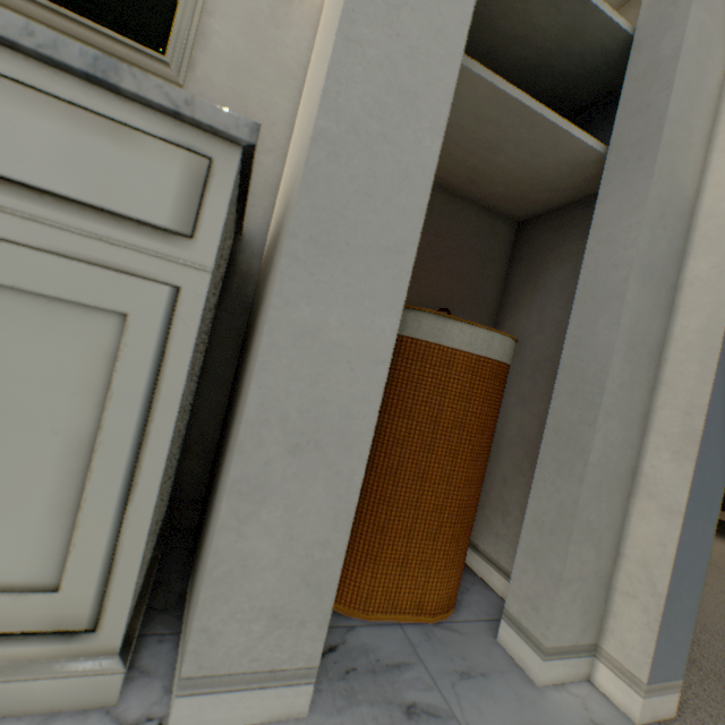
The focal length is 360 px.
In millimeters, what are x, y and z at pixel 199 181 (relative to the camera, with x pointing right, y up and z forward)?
(-232, 258, 517)

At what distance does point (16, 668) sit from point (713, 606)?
6.45 feet

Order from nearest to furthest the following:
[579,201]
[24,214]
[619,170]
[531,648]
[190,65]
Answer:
[24,214]
[531,648]
[619,170]
[190,65]
[579,201]

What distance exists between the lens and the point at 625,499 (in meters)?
0.79

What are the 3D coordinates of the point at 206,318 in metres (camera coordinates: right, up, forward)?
(-0.28, 0.08, 0.66)

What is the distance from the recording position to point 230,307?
39.6 inches

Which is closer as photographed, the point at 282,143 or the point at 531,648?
the point at 531,648

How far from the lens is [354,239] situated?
54 cm

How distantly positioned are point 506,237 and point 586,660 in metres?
1.22

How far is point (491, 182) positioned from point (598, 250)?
1.45ft

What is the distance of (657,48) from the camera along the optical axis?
81 cm

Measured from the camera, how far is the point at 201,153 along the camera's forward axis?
1.69 ft

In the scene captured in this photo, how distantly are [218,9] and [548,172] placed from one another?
38.6 inches

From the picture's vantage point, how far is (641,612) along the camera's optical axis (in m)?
0.73

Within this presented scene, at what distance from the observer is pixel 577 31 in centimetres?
92

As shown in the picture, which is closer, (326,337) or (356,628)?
(326,337)

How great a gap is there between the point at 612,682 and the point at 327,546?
708 mm

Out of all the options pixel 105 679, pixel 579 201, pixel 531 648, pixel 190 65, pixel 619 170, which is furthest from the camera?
pixel 579 201

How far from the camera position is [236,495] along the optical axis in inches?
19.7

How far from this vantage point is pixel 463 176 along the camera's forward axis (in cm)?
112

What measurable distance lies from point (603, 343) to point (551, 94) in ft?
2.83

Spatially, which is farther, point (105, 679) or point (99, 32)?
point (99, 32)

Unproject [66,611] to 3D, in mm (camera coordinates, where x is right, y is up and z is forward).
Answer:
(-405, -340, 496)
